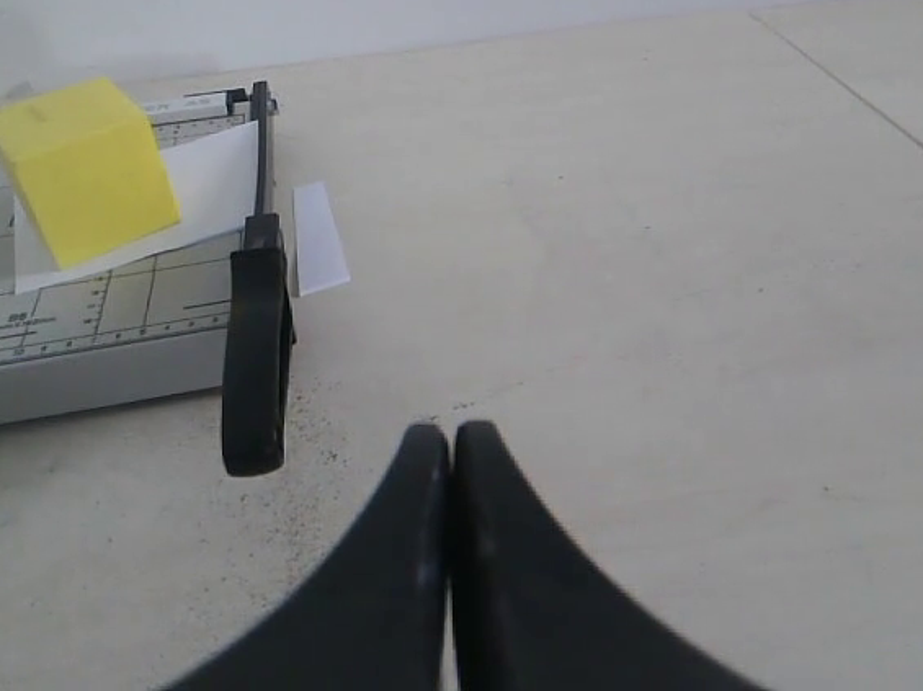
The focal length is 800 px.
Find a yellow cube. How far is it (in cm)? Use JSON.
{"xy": [77, 151], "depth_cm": 36.1}
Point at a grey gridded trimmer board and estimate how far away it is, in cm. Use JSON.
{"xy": [133, 332], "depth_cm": 34.5}
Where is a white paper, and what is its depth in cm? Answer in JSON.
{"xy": [213, 169], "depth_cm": 45.1}
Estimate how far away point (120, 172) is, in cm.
37.7
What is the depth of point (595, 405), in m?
0.345
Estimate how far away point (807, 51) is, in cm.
60.8
